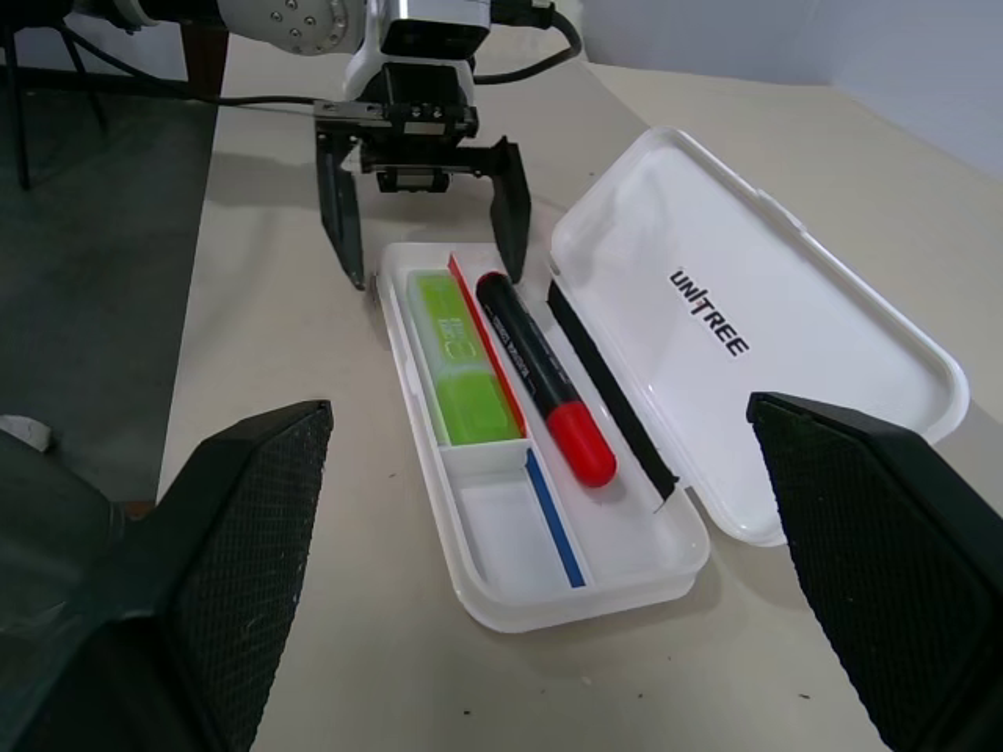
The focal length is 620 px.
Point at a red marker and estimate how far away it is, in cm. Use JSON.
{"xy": [569, 422], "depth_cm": 23.8}
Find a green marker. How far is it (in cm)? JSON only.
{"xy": [467, 390], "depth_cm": 23.9}
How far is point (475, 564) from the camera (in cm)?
20.6
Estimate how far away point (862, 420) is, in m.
0.081
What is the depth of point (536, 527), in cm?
21.9
